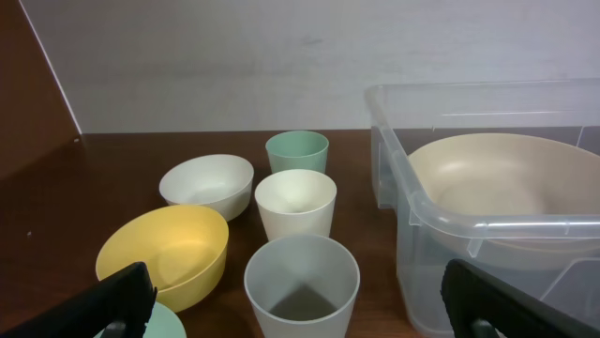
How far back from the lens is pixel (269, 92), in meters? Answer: Around 0.603 meters
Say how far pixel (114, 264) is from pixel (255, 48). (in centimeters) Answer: Around 43.2 centimeters
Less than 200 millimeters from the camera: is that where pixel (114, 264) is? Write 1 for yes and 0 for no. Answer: 0
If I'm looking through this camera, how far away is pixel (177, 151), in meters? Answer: Around 0.575 meters
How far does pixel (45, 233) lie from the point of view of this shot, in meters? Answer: Around 0.388 meters
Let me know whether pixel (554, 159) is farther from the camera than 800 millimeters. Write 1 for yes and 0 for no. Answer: 0
